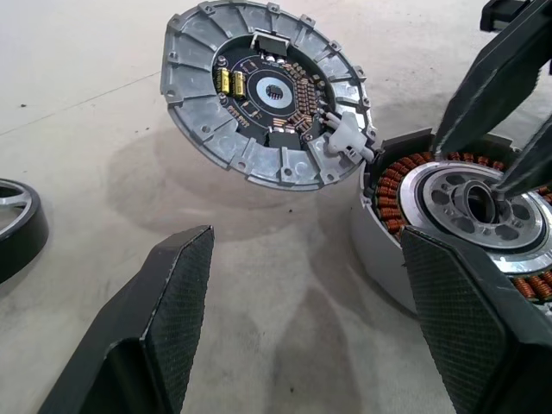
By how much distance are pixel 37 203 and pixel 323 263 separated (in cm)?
11.5

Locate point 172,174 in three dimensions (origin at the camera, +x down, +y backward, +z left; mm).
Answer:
(-19, -174, 53)

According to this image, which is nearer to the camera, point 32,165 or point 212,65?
point 212,65

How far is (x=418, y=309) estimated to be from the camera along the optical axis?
99 mm

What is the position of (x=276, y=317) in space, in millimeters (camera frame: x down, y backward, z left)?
(38, -122, 0)

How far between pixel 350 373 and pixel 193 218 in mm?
90

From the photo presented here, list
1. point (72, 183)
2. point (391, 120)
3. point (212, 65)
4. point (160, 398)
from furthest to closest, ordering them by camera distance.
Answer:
point (391, 120) → point (72, 183) → point (212, 65) → point (160, 398)

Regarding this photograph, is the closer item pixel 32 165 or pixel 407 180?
pixel 407 180

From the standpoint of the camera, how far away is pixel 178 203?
0.16m

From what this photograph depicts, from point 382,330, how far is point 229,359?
5.3 cm

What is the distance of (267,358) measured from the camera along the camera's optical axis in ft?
0.37

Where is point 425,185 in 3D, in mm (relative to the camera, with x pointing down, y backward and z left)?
(-10, -136, -59)

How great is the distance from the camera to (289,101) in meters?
0.14

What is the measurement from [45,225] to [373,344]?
0.14 meters

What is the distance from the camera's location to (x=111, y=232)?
0.15 meters

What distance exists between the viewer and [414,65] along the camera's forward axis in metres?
0.27

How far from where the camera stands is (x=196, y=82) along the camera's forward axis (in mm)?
121

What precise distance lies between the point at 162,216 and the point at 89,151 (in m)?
0.07

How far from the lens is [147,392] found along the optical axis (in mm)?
61

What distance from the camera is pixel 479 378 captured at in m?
0.07

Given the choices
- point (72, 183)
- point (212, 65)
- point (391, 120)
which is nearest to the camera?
point (212, 65)

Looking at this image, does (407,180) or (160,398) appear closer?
(160,398)

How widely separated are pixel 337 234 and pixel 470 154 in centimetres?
7.0
